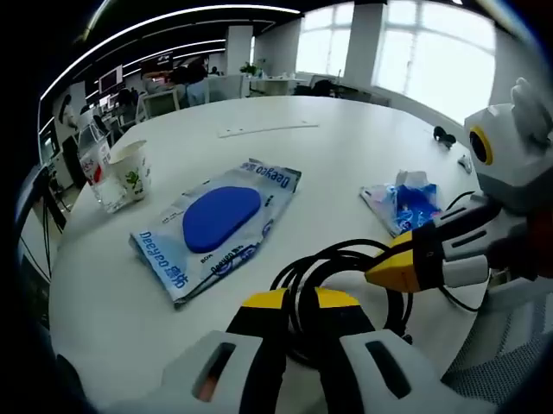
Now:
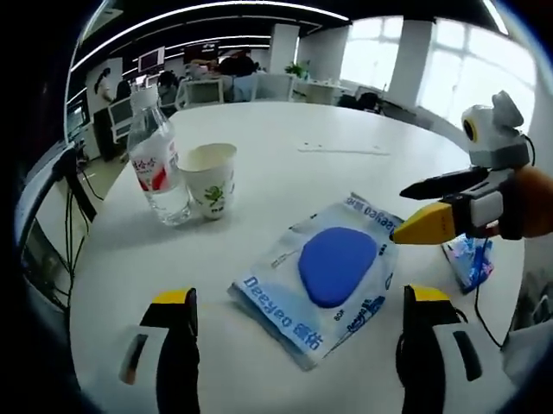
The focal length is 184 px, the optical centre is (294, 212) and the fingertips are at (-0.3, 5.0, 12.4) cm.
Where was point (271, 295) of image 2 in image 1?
[158, 244]
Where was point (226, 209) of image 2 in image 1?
[146, 190]
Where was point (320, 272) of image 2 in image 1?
[197, 224]
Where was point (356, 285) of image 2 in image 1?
[231, 233]
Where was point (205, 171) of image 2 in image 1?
[122, 160]
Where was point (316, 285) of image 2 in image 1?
[192, 234]
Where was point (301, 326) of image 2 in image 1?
[175, 268]
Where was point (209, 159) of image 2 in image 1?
[129, 152]
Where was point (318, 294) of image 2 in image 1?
[191, 241]
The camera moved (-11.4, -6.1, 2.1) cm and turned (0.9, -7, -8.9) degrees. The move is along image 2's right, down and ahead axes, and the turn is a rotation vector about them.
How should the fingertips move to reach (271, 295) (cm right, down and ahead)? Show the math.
Match in image 1: (158, 244)
Lens distortion: too large to triangulate
Depth ~ 15.7 cm
Right of the camera ~ -2.1 cm
Down from the camera ~ 7.7 cm
From the fingertips = (right, down, depth) - fingertips = (-2.1, 7.7, 15.7) - (-0.3, 5.0, 12.4) = (-1.8, 2.7, 3.3) cm
Between the fingers? no
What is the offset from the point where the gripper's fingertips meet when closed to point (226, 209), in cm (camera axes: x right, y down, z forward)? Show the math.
Match in image 1: (146, 190)
Lens distortion: too large to triangulate
Depth ~ 23.1 cm
Right of the camera ~ -8.9 cm
Down from the camera ~ -0.5 cm
From the fingertips = (right, down, depth) - fingertips = (-8.9, -0.5, 23.1) - (-0.3, 5.0, 12.4) = (-8.6, -5.5, 10.7) cm
Between the fingers? no
